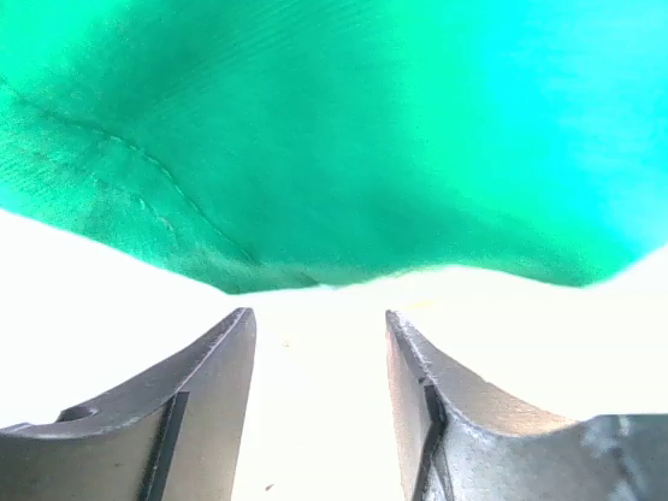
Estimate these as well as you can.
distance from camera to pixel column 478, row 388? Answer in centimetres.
About 9 cm.
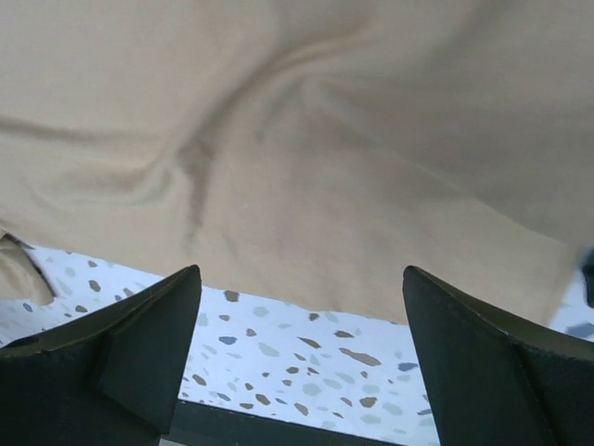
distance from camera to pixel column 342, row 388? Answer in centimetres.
About 30 cm.
